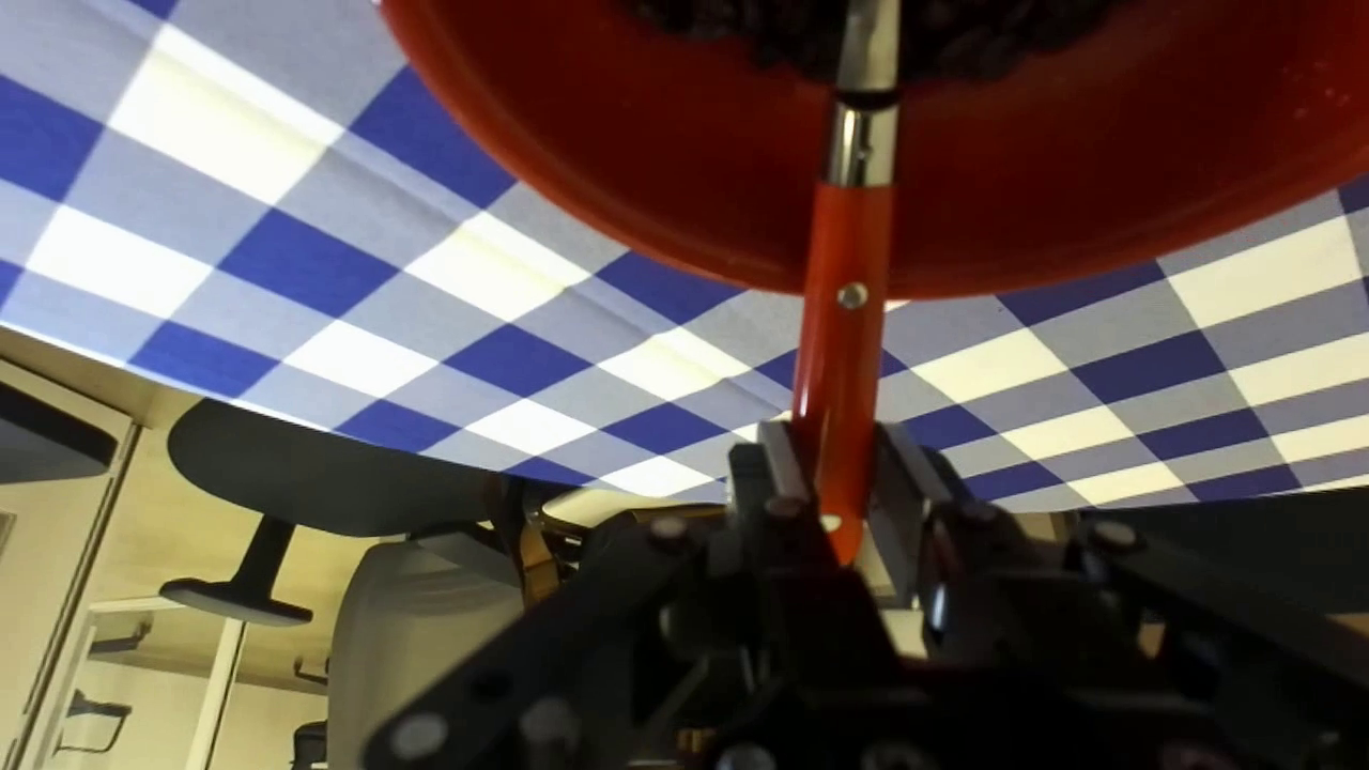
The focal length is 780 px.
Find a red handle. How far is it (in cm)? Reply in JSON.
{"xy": [845, 332], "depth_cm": 14.9}
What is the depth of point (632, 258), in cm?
24.2
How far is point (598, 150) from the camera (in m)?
0.137
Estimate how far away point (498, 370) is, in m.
0.308
